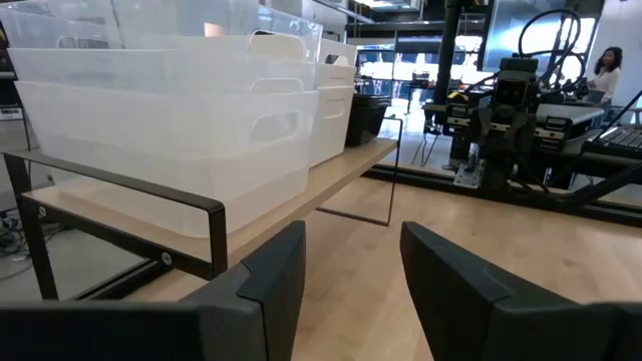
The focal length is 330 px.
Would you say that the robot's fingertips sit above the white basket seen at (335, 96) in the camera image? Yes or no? No.
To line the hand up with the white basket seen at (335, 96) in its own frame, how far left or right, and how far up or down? Aligning the claw with the white basket seen at (335, 96) in the tool frame takes 0.1 cm to the right and 2.6 cm up.
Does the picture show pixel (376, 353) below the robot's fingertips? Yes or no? Yes.
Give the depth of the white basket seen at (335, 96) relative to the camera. The photo places the white basket seen at (335, 96) at a depth of 33.2 cm.
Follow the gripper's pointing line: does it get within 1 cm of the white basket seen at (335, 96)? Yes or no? no
